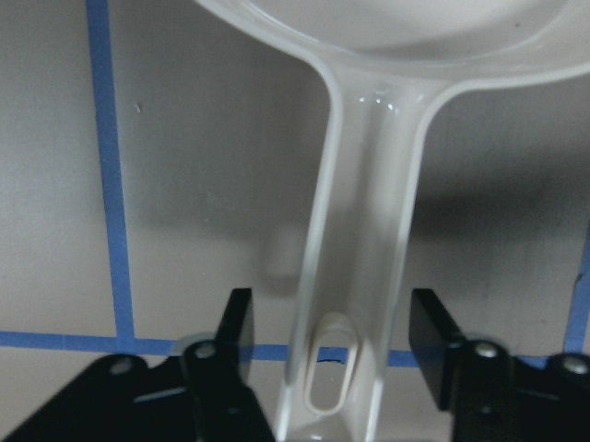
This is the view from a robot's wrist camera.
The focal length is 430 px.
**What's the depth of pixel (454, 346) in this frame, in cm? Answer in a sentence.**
The camera is separated from pixel (454, 346) by 11.3 cm.

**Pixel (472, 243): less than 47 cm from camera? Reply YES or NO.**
YES

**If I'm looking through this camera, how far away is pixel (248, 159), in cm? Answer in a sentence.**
Seen from the camera, pixel (248, 159) lies at a depth of 20.4 cm.

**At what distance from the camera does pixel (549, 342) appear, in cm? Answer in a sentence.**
The depth of pixel (549, 342) is 22.5 cm.

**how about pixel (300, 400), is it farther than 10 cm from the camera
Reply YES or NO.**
YES

